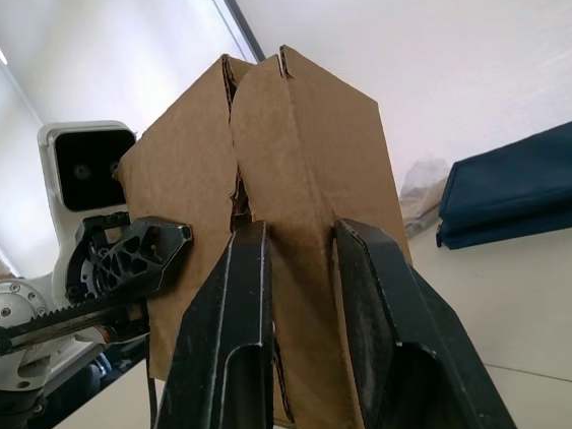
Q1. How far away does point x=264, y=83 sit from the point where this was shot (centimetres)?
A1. 10.1 centimetres

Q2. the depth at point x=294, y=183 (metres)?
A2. 0.098 metres

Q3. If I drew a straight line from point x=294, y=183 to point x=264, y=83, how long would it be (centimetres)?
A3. 2.7 centimetres

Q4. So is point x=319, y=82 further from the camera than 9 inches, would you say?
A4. no

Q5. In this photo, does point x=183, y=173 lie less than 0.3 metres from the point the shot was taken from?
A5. yes

